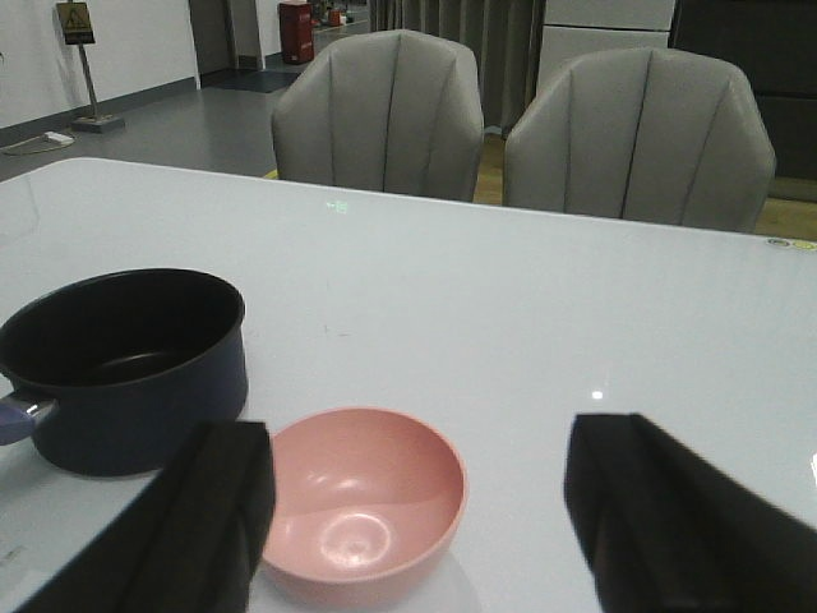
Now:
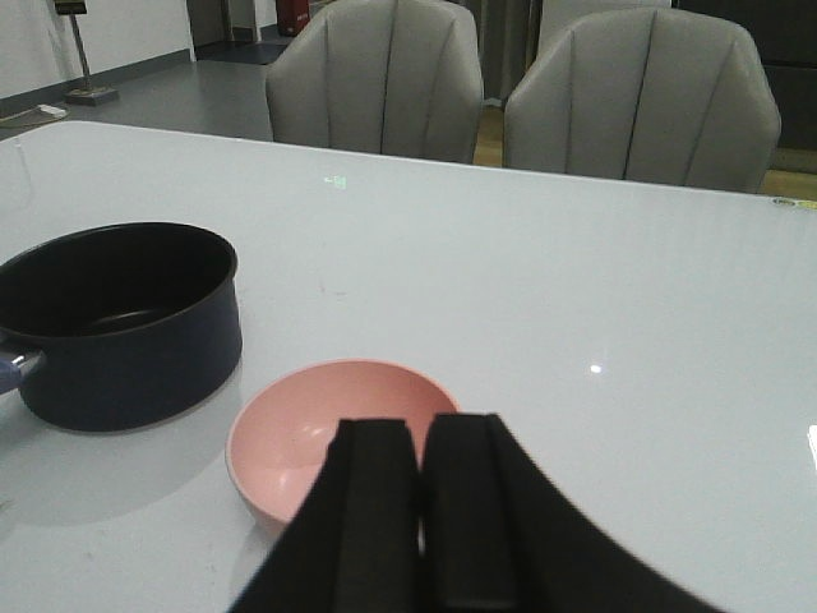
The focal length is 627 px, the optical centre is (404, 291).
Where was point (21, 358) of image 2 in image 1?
[34, 407]
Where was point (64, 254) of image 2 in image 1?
[76, 300]
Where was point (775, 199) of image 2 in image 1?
[770, 240]
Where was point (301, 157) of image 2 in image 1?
[306, 195]
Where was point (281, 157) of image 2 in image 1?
[286, 195]
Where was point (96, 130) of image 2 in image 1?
[105, 167]
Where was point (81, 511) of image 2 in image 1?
hidden
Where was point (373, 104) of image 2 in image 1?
[376, 138]
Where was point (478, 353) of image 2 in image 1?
[478, 397]
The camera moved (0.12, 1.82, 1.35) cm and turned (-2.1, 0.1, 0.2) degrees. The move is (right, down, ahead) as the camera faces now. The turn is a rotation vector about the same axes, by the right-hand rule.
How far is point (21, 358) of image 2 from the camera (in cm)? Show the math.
Same point in image 1: (34, 407)
Lens distortion: small
With the camera's turn undone = (34, 407) rotated by (2.1, -0.1, -0.2) degrees = (35, 385)
Shift in y = 385 - 358 = 27 px
Pixels from centre = 385 - 291 = 94 px
Depth = (focal length * move down - pixels from centre * move ahead) / shift = (627 * 1.82 - 94 * 1.35) / 27 = (1141.14 - 126.9) / 27 = 1014.24 / 27 = 37.6 cm
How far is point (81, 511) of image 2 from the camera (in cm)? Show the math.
Same point in image 1: hidden, so can't triangulate
Depth by eye: about 37.8 cm
